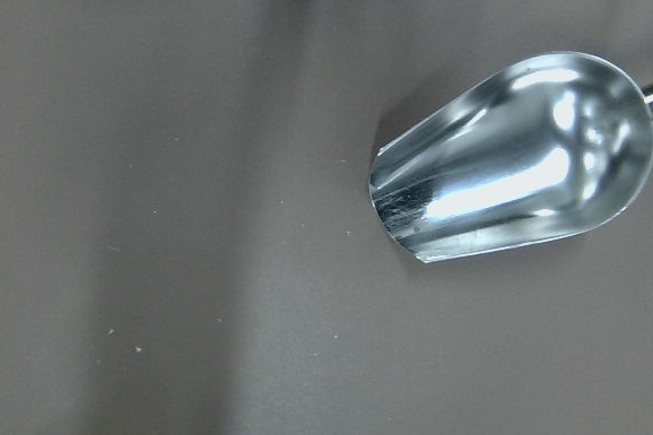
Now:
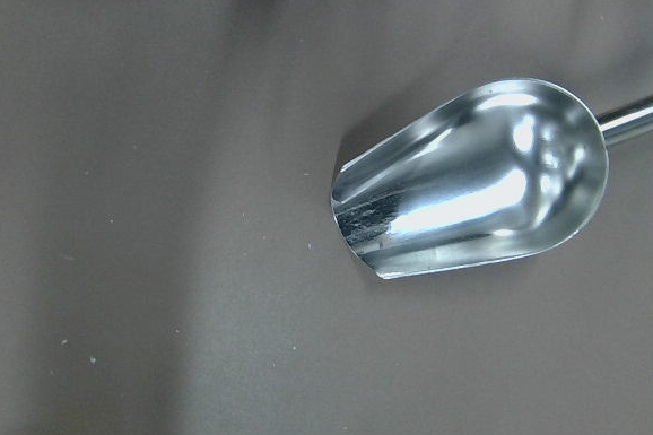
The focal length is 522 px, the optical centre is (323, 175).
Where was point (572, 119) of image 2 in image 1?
[615, 92]
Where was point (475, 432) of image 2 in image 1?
[525, 424]
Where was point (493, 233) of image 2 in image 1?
[535, 214]
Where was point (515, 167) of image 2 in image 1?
[557, 146]
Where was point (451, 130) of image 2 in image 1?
[487, 111]
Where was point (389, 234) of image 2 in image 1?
[425, 218]
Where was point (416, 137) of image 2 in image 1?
[451, 119]
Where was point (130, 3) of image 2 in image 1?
[169, 0]
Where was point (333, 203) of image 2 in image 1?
[371, 190]
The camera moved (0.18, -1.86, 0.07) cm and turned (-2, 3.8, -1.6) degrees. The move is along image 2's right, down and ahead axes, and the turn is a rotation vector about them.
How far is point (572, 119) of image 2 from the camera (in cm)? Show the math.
Match in image 1: (615, 92)
Lens distortion: small
Without the rotation = (615, 92) rotated by (2, -3.8, 1.6) degrees = (575, 84)
Parallax in y = 84 - 119 = -35 px
Pixels from centre = 84 - 175 = -91 px
Depth = (focal length × move down - pixels from centre × move ahead) / parallax = (522 × (-1.86) - (-91) × 0.07) / (-35) = (-970.92 - (-6.37)) / (-35) = -964.55 / (-35) = 27.6 cm
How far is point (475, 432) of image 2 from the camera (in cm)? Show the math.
Match in image 1: (525, 424)
Lens distortion: small
Without the rotation = (525, 424) rotated by (2, -3.8, 1.6) degrees = (477, 402)
Parallax in y = 402 - 432 = -30 px
Pixels from centre = 402 - 175 = 227 px
Depth = (focal length × move down - pixels from centre × move ahead) / parallax = (522 × (-1.86) - 227 × 0.07) / (-30) = (-970.92 - 15.89) / (-30) = -986.81 / (-30) = 32.9 cm
